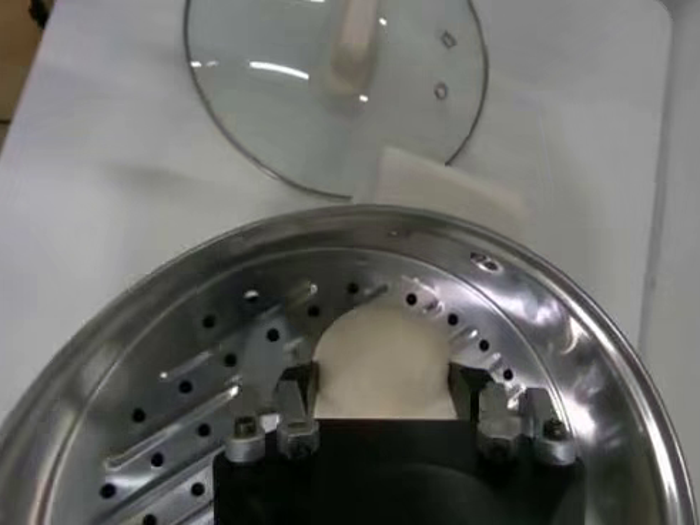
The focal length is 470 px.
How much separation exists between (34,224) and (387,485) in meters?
0.351

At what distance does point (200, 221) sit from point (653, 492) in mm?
351

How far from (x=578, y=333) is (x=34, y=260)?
1.238 ft

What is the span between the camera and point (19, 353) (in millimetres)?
347

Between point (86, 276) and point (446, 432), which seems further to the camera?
point (86, 276)

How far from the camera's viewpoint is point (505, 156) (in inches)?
17.87

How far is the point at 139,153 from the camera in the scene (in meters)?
0.381

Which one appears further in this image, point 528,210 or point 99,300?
point 528,210

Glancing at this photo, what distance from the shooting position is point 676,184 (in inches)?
18.31

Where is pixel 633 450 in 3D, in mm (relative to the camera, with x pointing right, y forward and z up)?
(145, 233, -96)

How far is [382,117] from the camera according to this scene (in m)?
0.425

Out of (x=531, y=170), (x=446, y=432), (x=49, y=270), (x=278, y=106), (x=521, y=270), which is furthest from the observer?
(x=531, y=170)

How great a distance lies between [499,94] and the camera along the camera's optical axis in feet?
1.510

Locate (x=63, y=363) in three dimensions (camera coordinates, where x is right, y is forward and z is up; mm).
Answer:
(-123, 202, -43)

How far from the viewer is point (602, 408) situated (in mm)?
237

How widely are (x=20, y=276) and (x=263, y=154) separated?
0.206 metres

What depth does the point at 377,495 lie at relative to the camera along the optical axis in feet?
0.423

